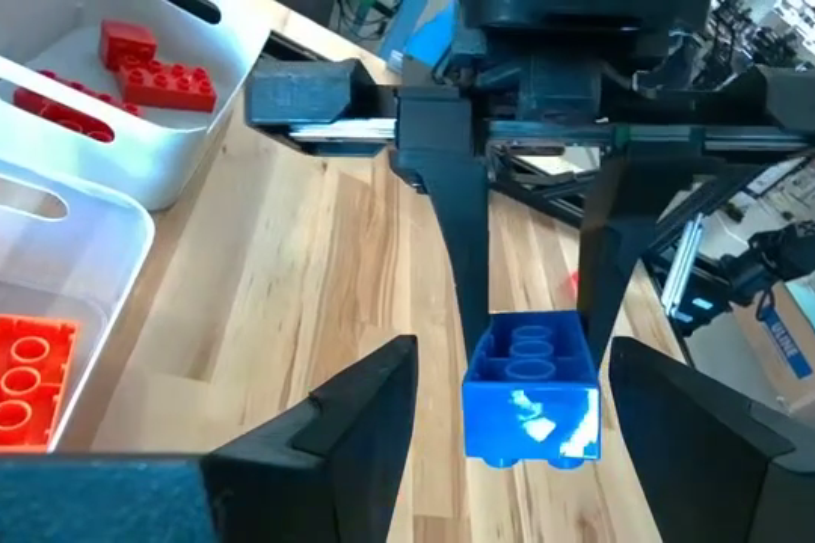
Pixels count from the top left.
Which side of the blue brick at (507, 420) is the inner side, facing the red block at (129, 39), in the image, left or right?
left
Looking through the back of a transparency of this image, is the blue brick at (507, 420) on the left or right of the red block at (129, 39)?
left
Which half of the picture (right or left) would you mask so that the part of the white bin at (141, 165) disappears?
left
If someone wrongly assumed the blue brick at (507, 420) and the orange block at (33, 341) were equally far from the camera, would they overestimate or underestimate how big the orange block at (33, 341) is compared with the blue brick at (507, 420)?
underestimate
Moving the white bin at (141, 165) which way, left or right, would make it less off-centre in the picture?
right
